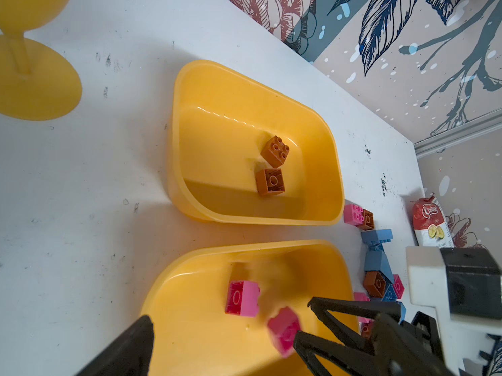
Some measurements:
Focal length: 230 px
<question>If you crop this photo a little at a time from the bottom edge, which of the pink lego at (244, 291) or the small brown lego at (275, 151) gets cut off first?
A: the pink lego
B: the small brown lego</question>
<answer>A</answer>
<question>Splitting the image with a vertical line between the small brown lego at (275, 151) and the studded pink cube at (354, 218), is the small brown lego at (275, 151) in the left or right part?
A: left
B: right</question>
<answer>A</answer>
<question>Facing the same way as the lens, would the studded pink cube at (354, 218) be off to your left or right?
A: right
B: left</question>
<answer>A</answer>
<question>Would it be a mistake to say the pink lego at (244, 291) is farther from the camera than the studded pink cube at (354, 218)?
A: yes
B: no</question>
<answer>A</answer>
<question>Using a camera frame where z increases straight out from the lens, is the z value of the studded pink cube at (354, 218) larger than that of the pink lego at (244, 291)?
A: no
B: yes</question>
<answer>B</answer>
